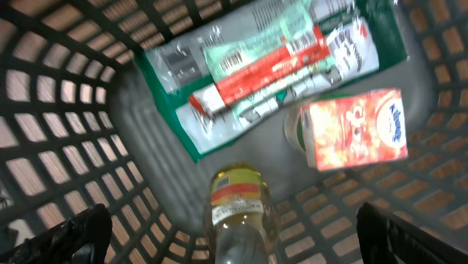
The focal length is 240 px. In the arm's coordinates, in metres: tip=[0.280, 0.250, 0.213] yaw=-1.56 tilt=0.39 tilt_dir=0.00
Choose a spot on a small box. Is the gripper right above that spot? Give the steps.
Small box: pixel (353, 125)
Spot straight below the gripper: (232, 149)
Gap right in the picture ≈ 0.092 m
Gap up in the picture ≈ 0.034 m
Picture right, in the arm's axes = (cos(yaw), sin(yaw)) = (cos(-1.56), sin(-1.56)) = (0.011, -1.000)
Picture up, in the arm's axes = (-sin(yaw), cos(yaw)) = (1.000, 0.011)
Move = gap right × picture right + gap up × picture up = 0.092 × (0.011, -1.000) + 0.034 × (1.000, 0.011) = (0.035, -0.092) m
Goal = tip + move = (0.280, 0.250) + (0.035, -0.092) = (0.315, 0.158) m
Distance to move = √(0.035² + (-0.092)²) = 0.098 m
Lined up (within 0.02 m)? 0.098 ≥ 0.02, so no
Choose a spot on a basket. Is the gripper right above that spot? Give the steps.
Basket: pixel (80, 116)
Spot straight below the gripper: (232, 149)
Gap right in the picture ≈ -0.147 m
Gap up in the picture ≈ 0.039 m
Picture right, in the arm's axes = (cos(yaw), sin(yaw)) = (cos(-1.56), sin(-1.56)) = (0.011, -1.000)
Picture up, in the arm's axes = (-sin(yaw), cos(yaw)) = (1.000, 0.011)
Move = gap right × picture right + gap up × picture up = -0.147 × (0.011, -1.000) + 0.039 × (1.000, 0.011) = (0.037, 0.147) m
Goal = tip + move = (0.280, 0.250) + (0.037, 0.147) = (0.317, 0.397) m
Distance to move = √(0.037² + 0.147²) = 0.152 m
Lined up (within 0.02 m)? 0.152 ≥ 0.02, so no
